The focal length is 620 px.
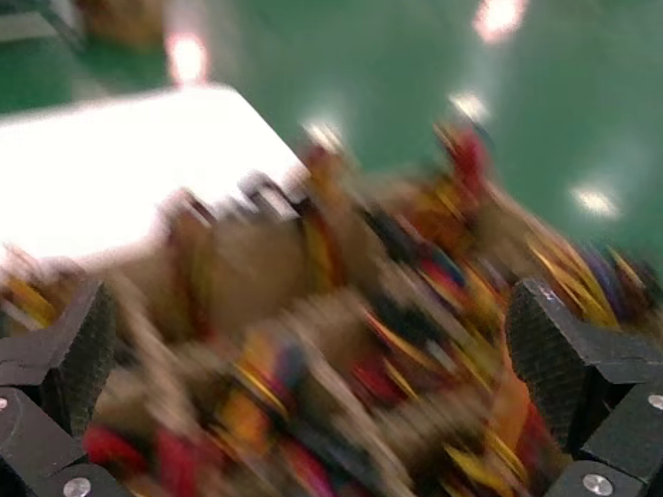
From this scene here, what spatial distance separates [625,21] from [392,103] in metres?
1.675

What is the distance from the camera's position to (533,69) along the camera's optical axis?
9.425ft

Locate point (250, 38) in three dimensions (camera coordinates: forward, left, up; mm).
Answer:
(2835, 376, 965)

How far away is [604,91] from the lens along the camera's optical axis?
2777mm

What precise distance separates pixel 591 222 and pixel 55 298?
6.564ft

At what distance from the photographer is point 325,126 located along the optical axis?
2.334 m

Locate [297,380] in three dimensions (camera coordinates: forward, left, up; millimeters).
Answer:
(312, 18, -67)

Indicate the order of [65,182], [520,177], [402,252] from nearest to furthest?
[402,252] → [65,182] → [520,177]

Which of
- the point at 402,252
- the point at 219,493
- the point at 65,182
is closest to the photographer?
the point at 219,493

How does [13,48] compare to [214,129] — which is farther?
[13,48]

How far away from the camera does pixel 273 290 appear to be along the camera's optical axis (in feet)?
1.463

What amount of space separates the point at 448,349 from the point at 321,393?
0.085 m

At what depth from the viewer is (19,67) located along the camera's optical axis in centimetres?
243.3

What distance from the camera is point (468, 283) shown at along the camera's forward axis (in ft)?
1.259

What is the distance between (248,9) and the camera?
308.8 cm

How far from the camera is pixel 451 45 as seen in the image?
298.4 centimetres

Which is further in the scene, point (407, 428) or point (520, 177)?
point (520, 177)

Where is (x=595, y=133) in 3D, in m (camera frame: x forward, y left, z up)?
(2.508, -1.013, 0.444)

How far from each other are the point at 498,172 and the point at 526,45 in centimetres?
114.3

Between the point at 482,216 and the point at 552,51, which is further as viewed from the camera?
the point at 552,51

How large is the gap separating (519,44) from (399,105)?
0.930 metres

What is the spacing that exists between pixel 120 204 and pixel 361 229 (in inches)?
22.02

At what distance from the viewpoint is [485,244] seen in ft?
1.459
